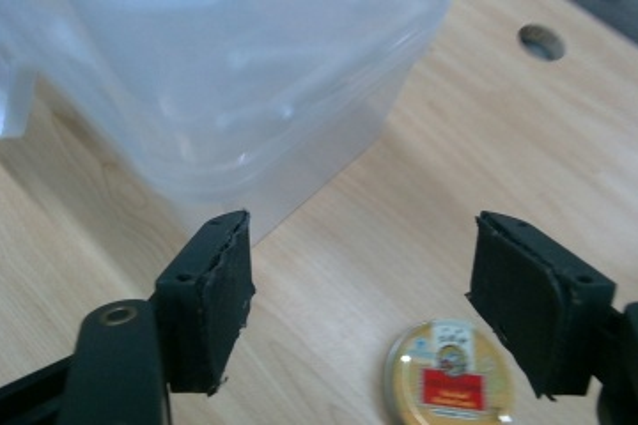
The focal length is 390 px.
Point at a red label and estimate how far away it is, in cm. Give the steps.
Pixel: (451, 392)
Edges: (424, 386), (482, 393)
Apparent span = sqrt((482 - 424)^2 + (393 - 386)^2) = 58 px
Real span: about 3.3 cm
Depth = focal length * real span / apparent span = 390 * 3.3 / 58 = 22.2 cm
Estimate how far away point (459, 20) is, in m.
0.377
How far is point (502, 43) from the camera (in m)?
0.372
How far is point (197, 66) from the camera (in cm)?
30.8
